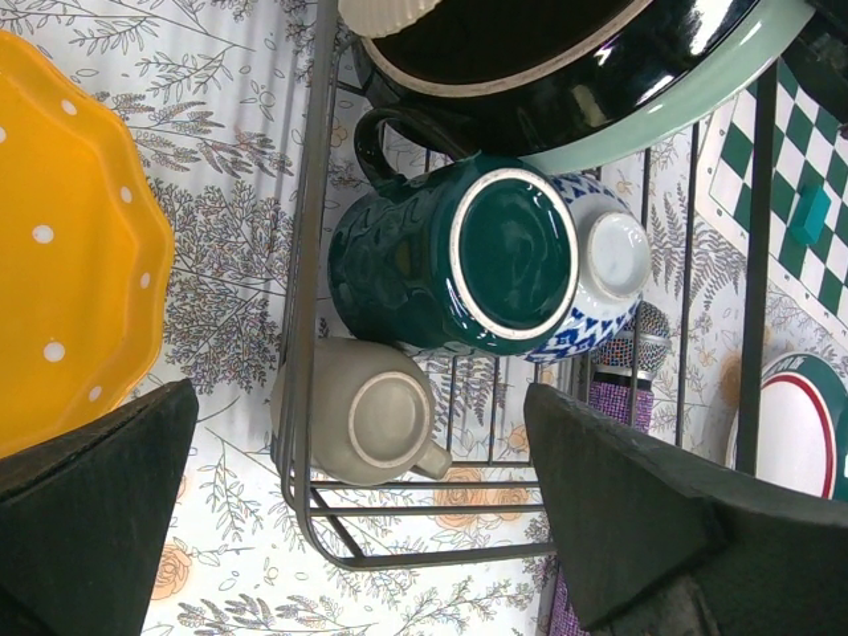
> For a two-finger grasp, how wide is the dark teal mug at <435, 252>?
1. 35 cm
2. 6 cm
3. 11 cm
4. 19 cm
3.
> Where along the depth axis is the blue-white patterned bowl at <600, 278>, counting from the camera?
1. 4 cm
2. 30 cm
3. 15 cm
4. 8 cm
2.
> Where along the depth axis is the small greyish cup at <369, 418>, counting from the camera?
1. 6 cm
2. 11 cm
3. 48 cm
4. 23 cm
4.
